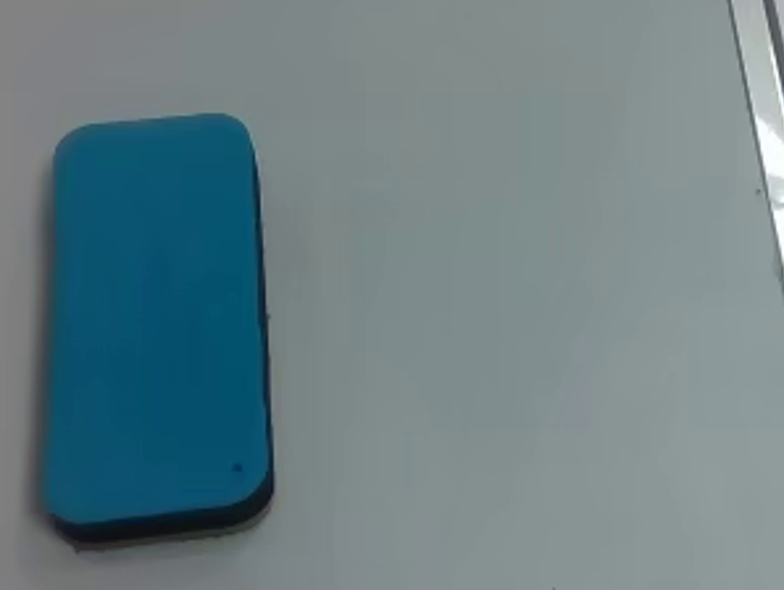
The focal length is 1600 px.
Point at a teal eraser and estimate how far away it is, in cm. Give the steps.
Position in the image: (153, 327)
Endpoints: (46, 330), (267, 330)
Apparent span = 267 − 46 = 221 px
Physical span ≈ 5.1 cm
Distance from the camera = focal length × physical span ÷ apparent span = 1600 × 5.1 ÷ 221 = 36.9 cm
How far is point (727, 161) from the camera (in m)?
0.439
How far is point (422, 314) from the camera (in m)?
0.400
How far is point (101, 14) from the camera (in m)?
0.436
